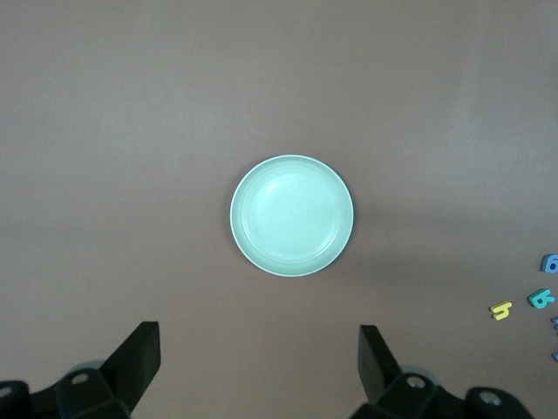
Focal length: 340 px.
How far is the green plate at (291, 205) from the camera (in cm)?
55.7
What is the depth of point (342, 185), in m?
0.541
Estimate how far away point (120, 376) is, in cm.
11.5
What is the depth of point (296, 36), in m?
0.535
